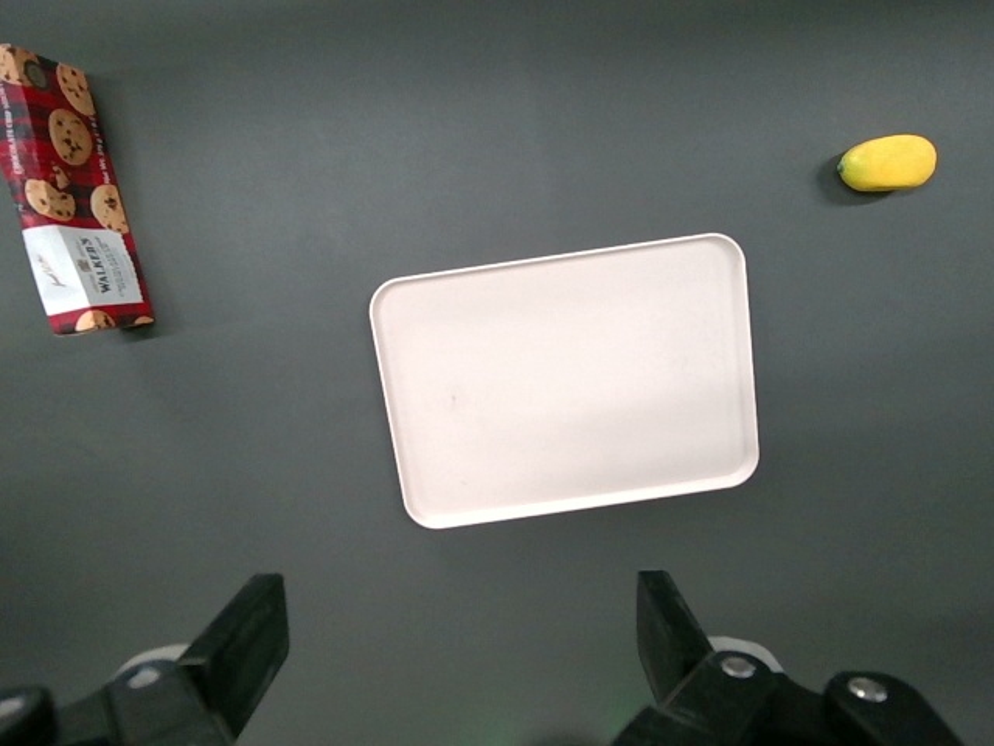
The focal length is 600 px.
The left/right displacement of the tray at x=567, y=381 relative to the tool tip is 8.0 centimetres right.
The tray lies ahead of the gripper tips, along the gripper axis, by 43.3 centimetres.
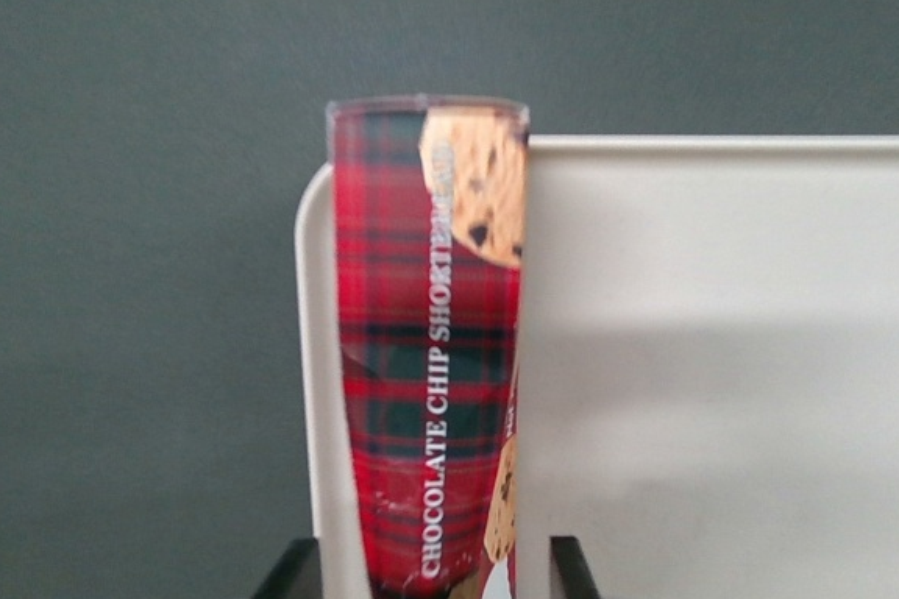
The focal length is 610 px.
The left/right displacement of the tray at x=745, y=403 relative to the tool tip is 9.3 centimetres right.
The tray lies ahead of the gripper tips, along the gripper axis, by 2.3 centimetres.
